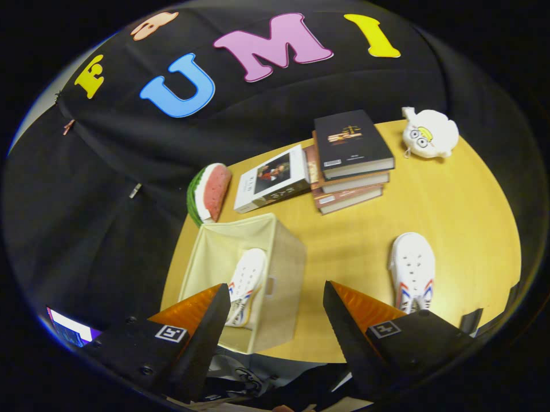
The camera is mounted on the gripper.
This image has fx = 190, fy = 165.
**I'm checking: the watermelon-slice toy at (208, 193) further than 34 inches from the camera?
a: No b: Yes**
a

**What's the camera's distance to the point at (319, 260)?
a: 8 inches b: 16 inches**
b

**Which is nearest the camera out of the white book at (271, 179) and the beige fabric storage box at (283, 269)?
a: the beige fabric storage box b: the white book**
a

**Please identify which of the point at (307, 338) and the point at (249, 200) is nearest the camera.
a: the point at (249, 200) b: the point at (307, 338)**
b

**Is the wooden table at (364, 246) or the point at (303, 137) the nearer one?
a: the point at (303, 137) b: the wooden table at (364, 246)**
b

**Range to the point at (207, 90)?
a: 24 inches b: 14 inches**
a

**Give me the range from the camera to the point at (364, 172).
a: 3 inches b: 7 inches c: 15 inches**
c

